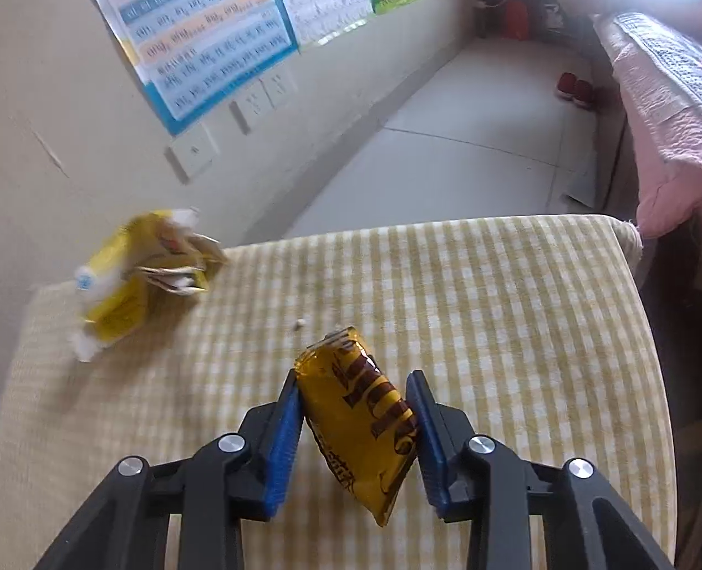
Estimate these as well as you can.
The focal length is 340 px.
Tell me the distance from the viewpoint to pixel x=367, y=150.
approx. 1020 mm
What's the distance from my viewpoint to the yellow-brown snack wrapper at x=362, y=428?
approx. 96 mm
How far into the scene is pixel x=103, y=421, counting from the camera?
approx. 158 mm
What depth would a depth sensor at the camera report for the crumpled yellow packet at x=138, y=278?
approx. 179 mm
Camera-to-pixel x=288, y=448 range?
approx. 84 mm
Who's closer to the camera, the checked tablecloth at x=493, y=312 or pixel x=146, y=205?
the checked tablecloth at x=493, y=312
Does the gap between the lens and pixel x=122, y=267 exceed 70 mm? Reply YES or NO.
YES
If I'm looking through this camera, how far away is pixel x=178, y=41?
approx. 448 mm
